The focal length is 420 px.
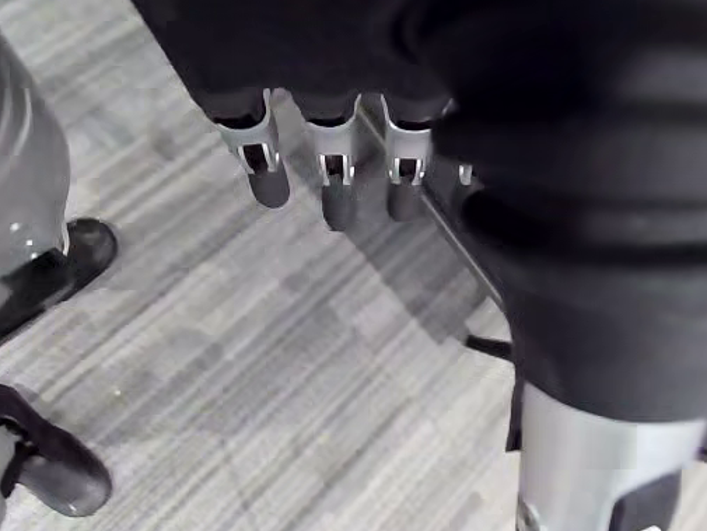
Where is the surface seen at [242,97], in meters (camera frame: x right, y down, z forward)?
(-0.025, -0.038, 0.098)

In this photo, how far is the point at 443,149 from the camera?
0.062 m

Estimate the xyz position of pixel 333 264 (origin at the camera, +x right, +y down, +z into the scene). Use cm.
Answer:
(-2.8, -0.1, 61.4)

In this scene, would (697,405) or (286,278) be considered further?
(286,278)

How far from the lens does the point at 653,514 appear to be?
0.066m

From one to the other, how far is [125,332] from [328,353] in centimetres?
25.7

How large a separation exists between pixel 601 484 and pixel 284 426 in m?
0.560

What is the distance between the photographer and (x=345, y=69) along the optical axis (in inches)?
2.97

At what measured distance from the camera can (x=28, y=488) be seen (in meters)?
0.486

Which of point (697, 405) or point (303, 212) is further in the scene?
point (303, 212)

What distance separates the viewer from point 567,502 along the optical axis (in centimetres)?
6.8

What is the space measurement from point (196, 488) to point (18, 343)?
0.271 metres

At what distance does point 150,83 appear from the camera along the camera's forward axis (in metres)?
0.567

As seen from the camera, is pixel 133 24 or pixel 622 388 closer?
pixel 622 388

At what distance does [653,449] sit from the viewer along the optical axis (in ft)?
0.195

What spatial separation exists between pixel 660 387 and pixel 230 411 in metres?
0.570

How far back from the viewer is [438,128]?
62 mm

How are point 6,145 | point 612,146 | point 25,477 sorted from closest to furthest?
point 612,146 → point 6,145 → point 25,477

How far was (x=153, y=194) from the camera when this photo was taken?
55.7 centimetres

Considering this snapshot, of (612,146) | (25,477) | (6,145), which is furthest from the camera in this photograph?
(25,477)

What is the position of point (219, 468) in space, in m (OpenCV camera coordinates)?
(-0.174, 0.265, 0.549)

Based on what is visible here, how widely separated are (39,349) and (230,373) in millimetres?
215

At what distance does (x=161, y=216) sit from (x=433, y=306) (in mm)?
405
